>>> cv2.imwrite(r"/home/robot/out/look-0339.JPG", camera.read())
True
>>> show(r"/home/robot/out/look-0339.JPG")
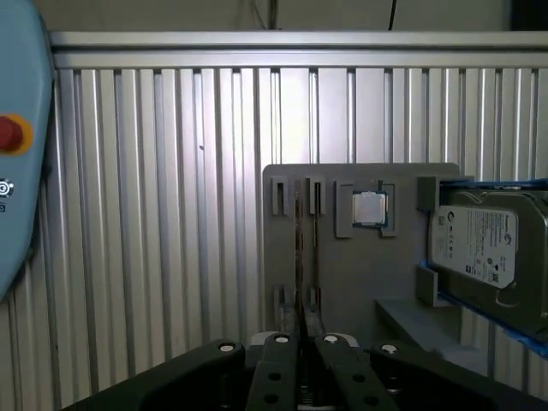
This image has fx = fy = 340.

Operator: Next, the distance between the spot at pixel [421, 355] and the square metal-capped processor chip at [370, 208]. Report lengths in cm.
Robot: Roughly 24.8 centimetres in a straight line.
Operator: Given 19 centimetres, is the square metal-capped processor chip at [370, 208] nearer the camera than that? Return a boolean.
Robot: false
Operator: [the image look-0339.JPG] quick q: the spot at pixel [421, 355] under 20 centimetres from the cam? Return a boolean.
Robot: true
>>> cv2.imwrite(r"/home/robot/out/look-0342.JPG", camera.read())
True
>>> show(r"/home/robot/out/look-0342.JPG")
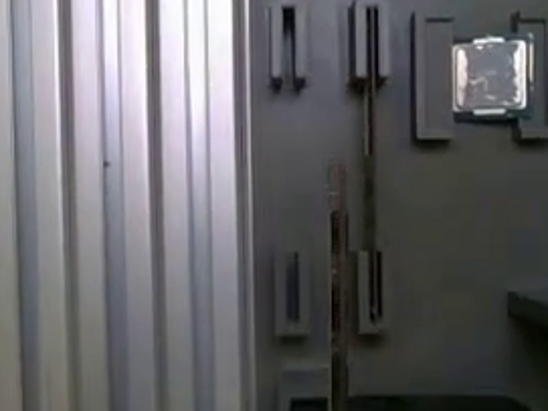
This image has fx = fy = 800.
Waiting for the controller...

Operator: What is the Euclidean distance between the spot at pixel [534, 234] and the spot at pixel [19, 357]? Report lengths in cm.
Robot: Looks like 24.1 centimetres.
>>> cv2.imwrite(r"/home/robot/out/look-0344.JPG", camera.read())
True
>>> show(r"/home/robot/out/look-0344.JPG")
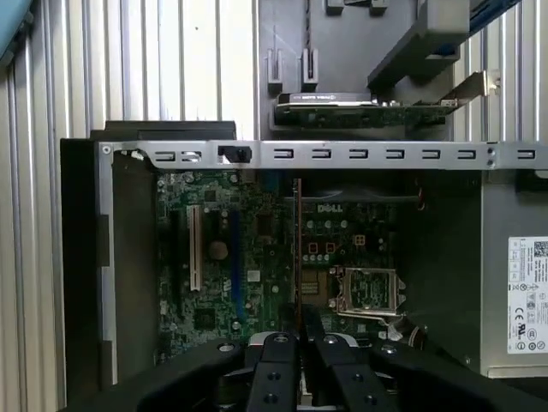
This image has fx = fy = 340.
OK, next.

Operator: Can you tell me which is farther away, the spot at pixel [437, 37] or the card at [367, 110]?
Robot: The card at [367, 110], I'd say.
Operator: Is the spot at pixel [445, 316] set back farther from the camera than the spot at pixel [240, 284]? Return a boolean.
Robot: false
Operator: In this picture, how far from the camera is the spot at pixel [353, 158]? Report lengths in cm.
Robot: Estimated at 20.0 centimetres.
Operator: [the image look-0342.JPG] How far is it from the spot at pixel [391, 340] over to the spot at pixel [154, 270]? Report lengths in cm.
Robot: About 11.2 centimetres, straight-line.
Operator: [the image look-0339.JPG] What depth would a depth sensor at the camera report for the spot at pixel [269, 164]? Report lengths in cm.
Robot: 34.1 centimetres, roughly.
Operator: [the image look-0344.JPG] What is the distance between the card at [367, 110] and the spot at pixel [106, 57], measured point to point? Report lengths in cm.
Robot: Just about 27.8 centimetres.
